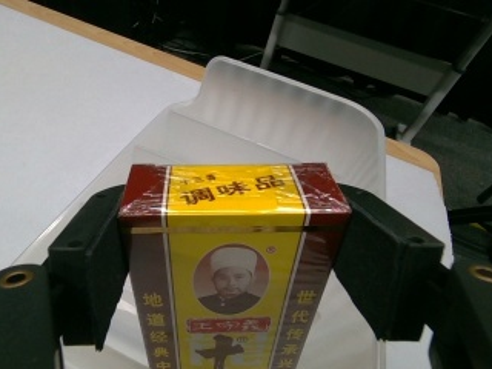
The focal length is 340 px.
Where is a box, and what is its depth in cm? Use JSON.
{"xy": [234, 226], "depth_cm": 8.1}
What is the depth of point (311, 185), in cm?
8.8
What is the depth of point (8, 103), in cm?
30.8
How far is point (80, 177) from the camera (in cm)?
26.2
